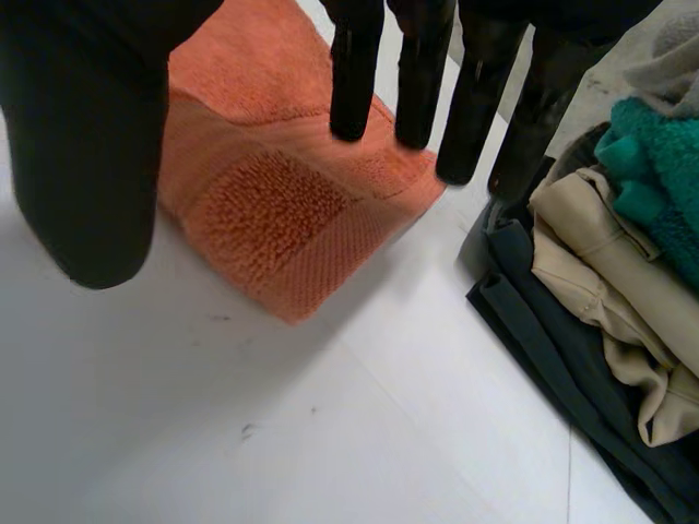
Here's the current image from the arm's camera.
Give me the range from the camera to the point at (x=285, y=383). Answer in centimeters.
The depth is 13.6 centimeters.
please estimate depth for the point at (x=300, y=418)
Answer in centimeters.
I'd say 13.3 centimeters.
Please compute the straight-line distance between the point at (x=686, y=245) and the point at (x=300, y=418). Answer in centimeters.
I'd say 17.9 centimeters.
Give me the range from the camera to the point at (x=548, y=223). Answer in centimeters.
Depth: 21.8 centimeters.
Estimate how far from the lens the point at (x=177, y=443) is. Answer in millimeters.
Somewhere near 107 millimeters.
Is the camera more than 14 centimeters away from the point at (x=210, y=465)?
no
